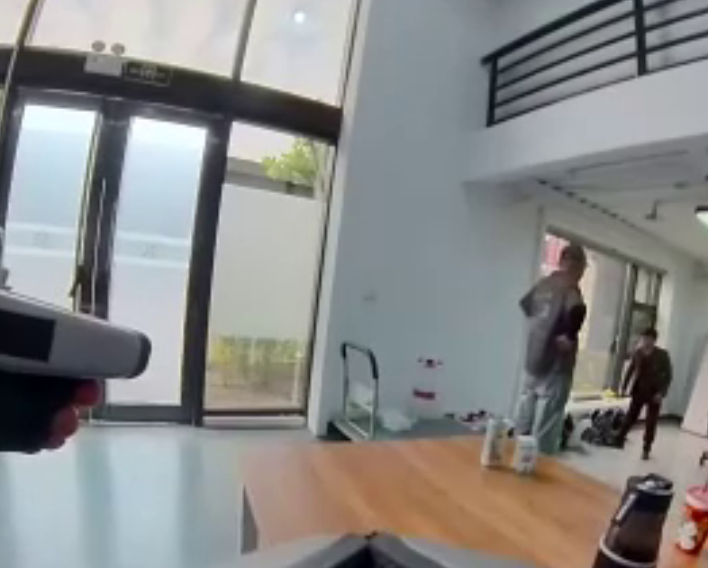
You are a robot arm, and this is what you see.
The estimated depth of the spot at (106, 485) from the camera is 2.04 metres.
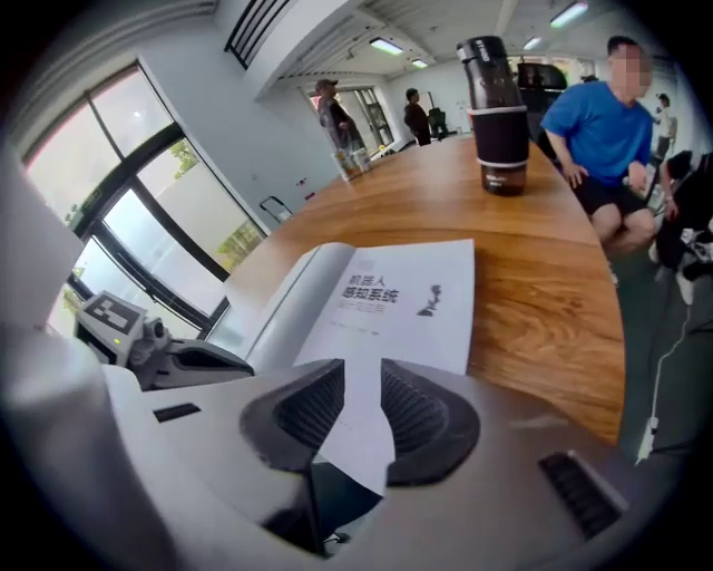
The estimated depth of the spot at (440, 283) from the camera is 0.17 metres.
